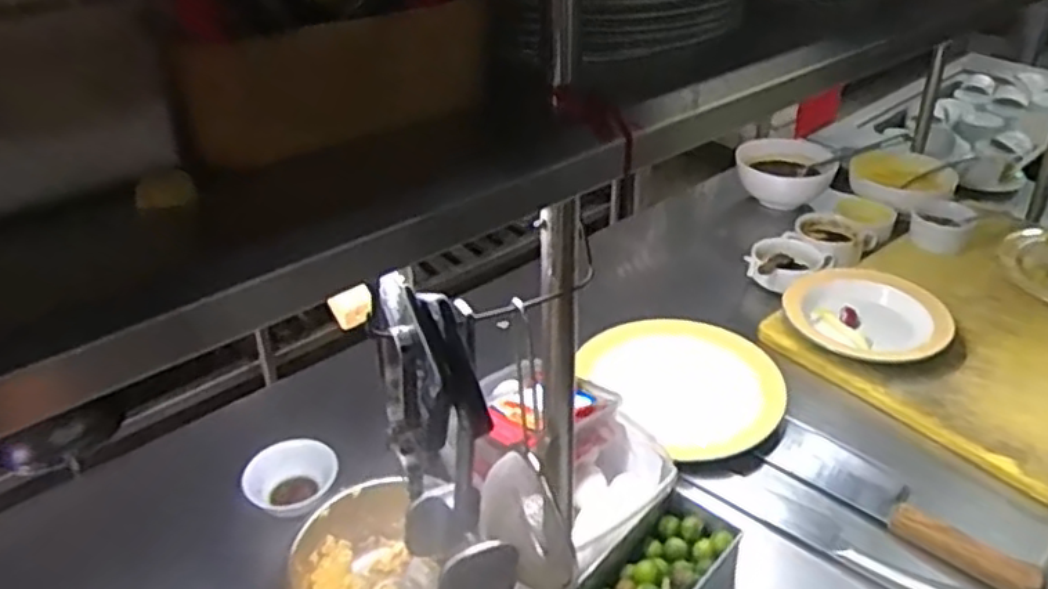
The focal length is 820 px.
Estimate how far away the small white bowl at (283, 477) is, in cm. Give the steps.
Edges: (240, 476), (337, 476)
True span ≈ 9.9 cm
Span in the image = 337 - 240 = 97 px
Distance from the camera = focal length · true span / span in the image = 820 · 9.9 / 97 = 83.7 cm
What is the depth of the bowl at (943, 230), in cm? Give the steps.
Edges: (909, 221), (976, 221)
True span ≈ 10.5 cm
Span in the image = 976 - 909 = 67 px
Distance from the camera = focal length · true span / span in the image = 820 · 10.5 / 67 = 128.5 cm
